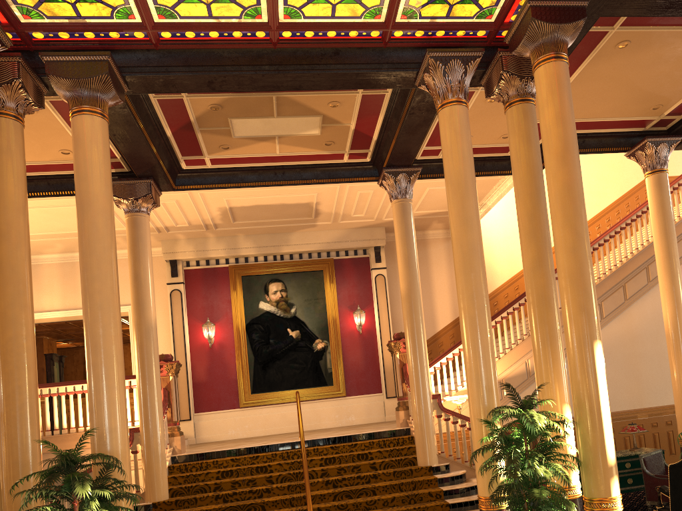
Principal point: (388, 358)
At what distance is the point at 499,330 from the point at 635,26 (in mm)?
5532

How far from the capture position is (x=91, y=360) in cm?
574

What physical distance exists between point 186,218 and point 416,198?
4886 millimetres

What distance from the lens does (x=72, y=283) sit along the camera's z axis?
13653 mm

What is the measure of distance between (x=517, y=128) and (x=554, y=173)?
46.4 inches

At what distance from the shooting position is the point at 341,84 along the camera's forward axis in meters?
6.92

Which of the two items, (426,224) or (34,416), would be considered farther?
(426,224)

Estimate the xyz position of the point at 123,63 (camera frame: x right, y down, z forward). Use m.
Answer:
(-2.88, -3.18, 6.24)

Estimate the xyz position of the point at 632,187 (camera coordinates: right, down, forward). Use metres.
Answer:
(6.80, -4.79, 16.19)

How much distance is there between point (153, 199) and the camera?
9.07 m

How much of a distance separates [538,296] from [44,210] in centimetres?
948

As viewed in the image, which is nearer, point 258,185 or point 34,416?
point 34,416

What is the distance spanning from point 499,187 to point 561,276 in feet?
23.3

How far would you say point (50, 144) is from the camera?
821 cm

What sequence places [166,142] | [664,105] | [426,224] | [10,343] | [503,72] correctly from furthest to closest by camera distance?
[426,224] > [664,105] > [166,142] > [503,72] > [10,343]

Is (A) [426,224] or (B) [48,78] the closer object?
(B) [48,78]

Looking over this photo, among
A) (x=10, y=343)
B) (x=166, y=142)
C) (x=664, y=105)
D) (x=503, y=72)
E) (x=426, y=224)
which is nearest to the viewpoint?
(x=10, y=343)

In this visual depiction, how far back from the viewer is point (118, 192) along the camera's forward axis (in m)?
8.86

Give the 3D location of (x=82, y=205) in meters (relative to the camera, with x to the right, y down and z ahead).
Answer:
(-3.09, -1.55, 5.84)

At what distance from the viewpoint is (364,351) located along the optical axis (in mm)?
14372

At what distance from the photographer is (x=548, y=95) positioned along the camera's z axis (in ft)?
19.3

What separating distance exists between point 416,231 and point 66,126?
8.86m

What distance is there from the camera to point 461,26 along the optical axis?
255 inches
